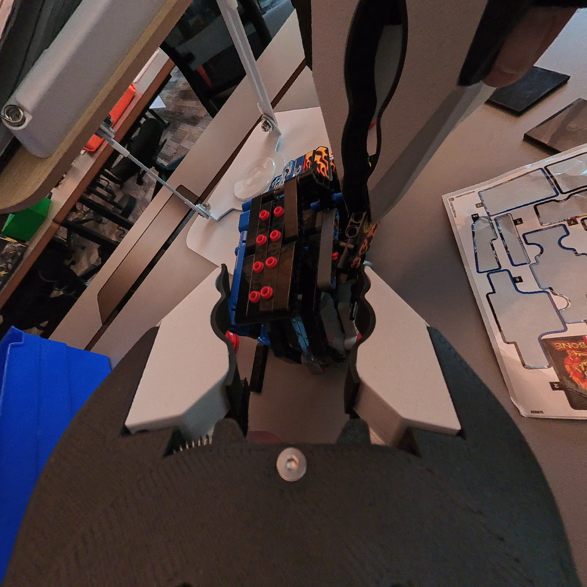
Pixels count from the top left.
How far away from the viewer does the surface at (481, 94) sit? Approx. 9.0 cm.
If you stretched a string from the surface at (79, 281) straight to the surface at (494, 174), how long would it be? Approx. 205.7 cm.
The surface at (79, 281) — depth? Approx. 157.3 cm.
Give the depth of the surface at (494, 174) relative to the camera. Approx. 16.7 cm.
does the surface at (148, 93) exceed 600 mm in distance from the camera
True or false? True.
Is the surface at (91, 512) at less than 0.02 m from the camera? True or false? False.
